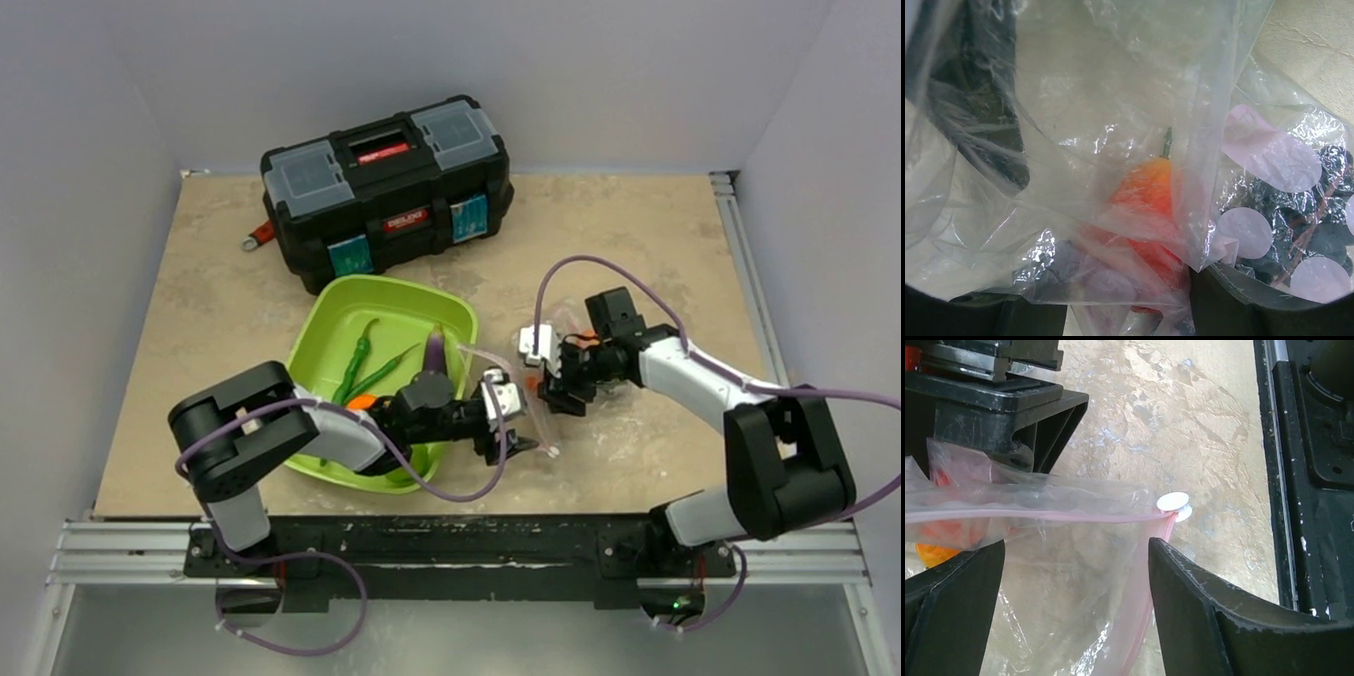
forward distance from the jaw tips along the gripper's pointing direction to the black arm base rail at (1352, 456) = 0.098 m
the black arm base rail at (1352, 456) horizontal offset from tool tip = 0.195 m right
